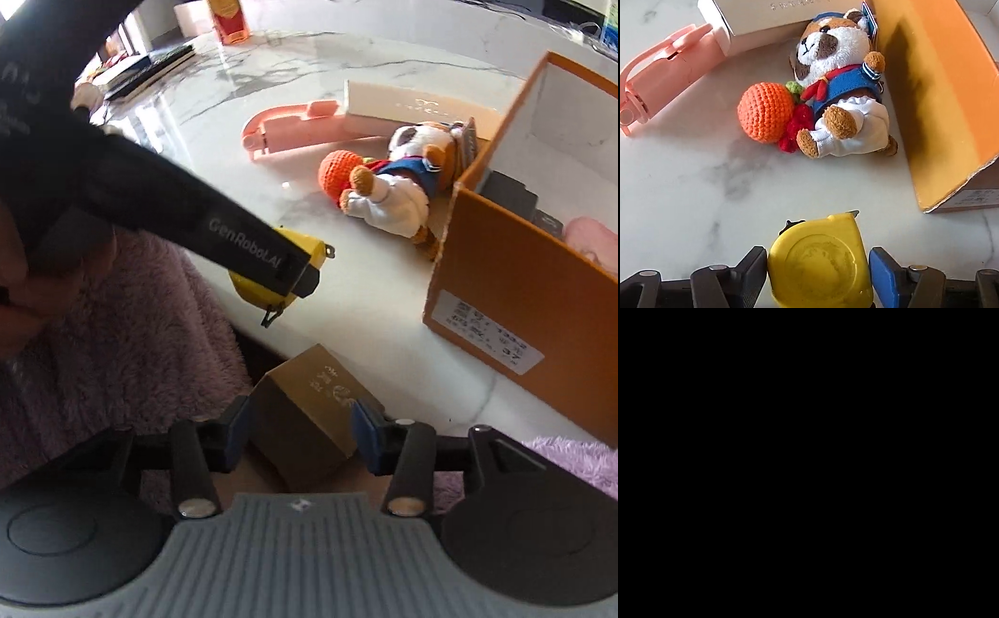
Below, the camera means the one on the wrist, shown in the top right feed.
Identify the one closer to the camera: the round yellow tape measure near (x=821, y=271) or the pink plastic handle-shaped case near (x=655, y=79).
The round yellow tape measure

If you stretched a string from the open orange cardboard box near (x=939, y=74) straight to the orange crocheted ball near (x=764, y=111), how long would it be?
11.8 centimeters

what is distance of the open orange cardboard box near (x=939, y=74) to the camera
19.6 centimeters

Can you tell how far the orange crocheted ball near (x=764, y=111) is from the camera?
20.6 centimeters

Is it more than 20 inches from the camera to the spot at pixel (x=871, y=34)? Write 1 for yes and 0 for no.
0

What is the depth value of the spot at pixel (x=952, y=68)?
18.1 centimeters

